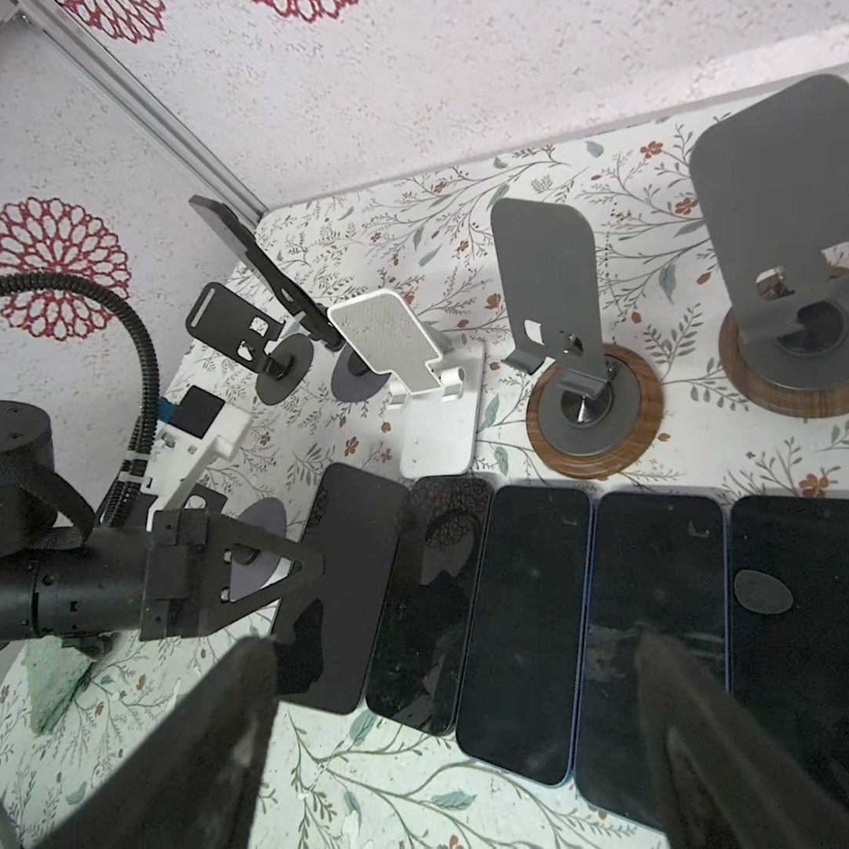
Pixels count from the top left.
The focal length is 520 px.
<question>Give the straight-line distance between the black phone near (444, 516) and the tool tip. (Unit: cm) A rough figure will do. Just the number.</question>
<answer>28</answer>
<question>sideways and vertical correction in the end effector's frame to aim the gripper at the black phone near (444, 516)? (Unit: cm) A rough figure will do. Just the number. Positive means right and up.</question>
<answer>-1, -17</answer>
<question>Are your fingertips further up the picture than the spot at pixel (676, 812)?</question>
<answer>yes</answer>
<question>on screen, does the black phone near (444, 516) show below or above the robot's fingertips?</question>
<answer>above</answer>
